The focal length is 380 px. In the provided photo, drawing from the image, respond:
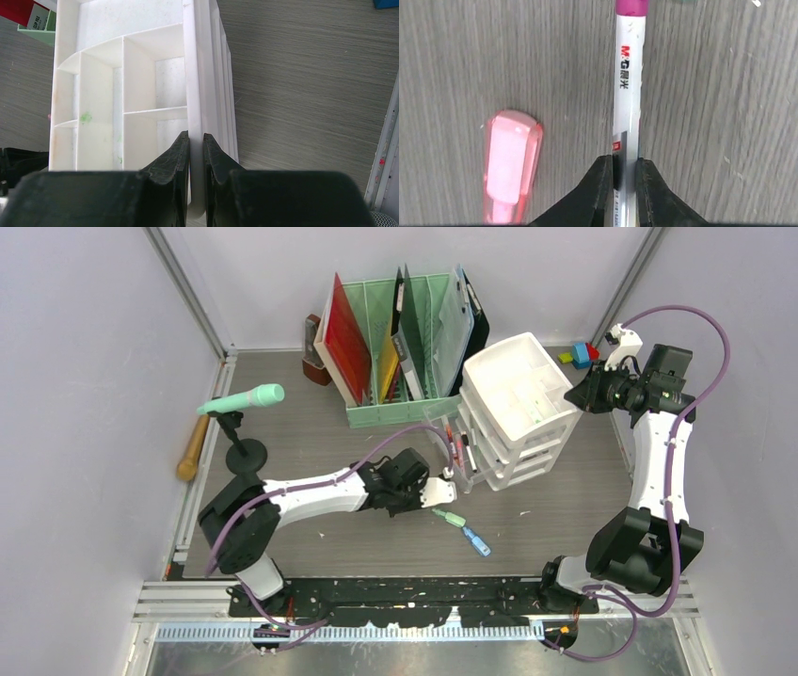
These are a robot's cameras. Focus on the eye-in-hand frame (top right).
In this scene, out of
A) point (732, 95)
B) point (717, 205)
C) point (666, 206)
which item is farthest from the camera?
point (717, 205)

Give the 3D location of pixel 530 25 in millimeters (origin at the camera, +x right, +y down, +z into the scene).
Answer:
(-31, -40, 174)

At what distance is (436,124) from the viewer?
21.3 cm

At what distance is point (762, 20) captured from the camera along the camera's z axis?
0.144 m

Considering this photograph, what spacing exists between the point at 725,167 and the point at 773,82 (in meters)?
0.046

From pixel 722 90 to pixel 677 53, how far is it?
2.5 cm

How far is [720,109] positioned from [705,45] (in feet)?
0.095

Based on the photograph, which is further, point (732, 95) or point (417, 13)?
point (417, 13)

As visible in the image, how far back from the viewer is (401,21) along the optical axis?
194 mm

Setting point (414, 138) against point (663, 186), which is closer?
point (663, 186)

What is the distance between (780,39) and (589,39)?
8.0 cm

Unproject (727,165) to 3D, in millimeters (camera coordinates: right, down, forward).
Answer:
(60, 24, 171)

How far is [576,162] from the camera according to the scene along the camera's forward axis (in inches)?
7.69

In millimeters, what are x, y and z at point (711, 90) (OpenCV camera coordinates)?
(49, -10, 160)

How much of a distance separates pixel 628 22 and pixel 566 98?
0.215ft

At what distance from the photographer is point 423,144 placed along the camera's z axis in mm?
222

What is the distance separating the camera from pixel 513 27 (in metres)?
0.177

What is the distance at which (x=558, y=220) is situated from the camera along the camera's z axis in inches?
3.27

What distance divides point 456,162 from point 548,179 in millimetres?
56

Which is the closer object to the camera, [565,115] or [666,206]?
[666,206]

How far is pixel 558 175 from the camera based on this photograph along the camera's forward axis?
0.662ft

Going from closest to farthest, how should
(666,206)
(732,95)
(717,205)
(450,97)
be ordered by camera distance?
(666,206) < (732,95) < (717,205) < (450,97)

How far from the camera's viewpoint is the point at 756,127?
0.160 m
